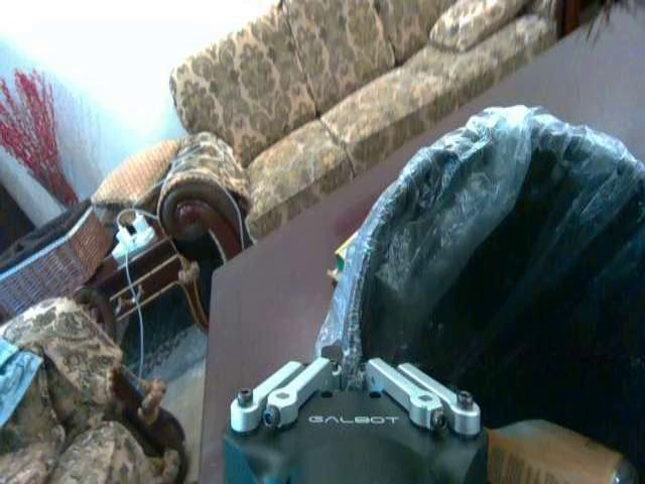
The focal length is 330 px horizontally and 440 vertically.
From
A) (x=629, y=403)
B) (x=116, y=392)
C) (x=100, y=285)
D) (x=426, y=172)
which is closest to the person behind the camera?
(x=426, y=172)

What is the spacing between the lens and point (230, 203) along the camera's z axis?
1.503 meters

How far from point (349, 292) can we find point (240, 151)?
1904mm

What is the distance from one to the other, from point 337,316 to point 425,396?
0.228ft

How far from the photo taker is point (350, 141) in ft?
5.040

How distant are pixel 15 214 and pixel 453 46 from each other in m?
2.744

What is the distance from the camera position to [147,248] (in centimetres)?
156.1

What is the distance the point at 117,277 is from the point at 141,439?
712 mm

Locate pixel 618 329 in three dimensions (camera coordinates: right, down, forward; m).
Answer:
(0.198, 0.044, 0.221)

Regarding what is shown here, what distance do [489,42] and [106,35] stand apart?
2.146m

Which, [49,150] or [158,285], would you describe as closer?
[158,285]

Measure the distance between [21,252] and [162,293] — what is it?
621 mm

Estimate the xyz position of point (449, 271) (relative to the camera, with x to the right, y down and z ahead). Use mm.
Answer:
(81, 14, 216)

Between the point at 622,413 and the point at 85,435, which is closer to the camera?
the point at 622,413

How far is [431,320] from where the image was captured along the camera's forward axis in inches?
9.16

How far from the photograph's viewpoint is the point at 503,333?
0.257 m

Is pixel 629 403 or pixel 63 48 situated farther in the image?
pixel 63 48

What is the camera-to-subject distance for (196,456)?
132.5cm

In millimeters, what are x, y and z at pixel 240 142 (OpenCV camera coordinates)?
(-519, -453, 1955)

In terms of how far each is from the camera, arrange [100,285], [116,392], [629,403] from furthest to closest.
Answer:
1. [100,285]
2. [116,392]
3. [629,403]

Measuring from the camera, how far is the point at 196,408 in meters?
1.502

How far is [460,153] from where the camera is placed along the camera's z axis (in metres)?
0.195

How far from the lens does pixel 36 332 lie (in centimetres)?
97.2
